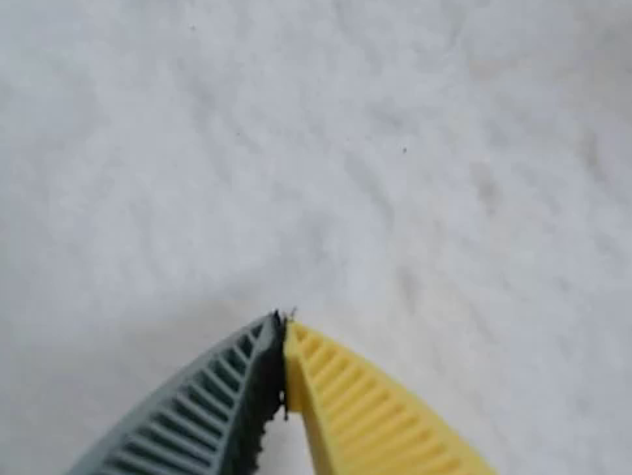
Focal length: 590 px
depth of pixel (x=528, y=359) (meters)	0.149
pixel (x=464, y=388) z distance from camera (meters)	0.149
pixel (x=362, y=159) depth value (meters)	0.161
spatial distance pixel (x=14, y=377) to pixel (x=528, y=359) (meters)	0.134
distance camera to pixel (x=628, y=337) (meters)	0.148
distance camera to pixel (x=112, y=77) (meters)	0.170
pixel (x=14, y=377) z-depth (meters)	0.158
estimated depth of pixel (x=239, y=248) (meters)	0.159
